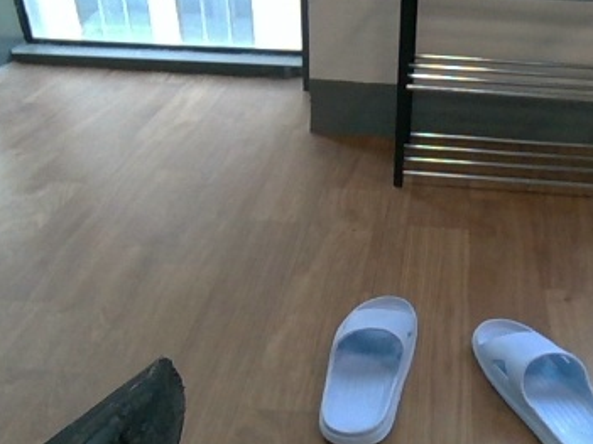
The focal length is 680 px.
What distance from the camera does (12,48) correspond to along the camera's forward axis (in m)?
1.911

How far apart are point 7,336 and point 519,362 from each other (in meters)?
0.651

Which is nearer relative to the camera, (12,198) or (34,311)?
(34,311)

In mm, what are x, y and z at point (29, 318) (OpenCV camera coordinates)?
(-355, 130, 955)

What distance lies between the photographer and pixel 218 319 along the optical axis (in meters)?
0.918

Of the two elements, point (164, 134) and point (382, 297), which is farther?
point (164, 134)

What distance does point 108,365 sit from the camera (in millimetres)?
859

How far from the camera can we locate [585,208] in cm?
108.6

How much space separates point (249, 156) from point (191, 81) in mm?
454

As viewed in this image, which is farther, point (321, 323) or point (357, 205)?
point (357, 205)

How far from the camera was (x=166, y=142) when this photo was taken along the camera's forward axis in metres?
1.417

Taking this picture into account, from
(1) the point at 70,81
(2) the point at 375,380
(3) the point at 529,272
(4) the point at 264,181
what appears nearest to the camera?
(2) the point at 375,380

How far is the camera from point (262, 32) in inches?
73.31

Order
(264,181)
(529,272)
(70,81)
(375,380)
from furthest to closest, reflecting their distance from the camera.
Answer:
(70,81), (264,181), (529,272), (375,380)

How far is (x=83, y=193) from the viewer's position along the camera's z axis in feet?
4.113

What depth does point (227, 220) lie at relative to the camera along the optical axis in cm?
113.9

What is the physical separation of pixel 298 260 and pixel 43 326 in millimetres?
355

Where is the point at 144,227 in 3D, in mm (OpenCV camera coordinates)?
(-243, 9, 1141)

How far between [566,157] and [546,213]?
18.5 cm

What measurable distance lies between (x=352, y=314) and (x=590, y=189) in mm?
552

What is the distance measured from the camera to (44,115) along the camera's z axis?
1574 millimetres

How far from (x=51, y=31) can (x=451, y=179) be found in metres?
1.344

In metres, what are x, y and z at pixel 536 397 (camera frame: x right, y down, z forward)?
(0.267, 0.196, 0.720)
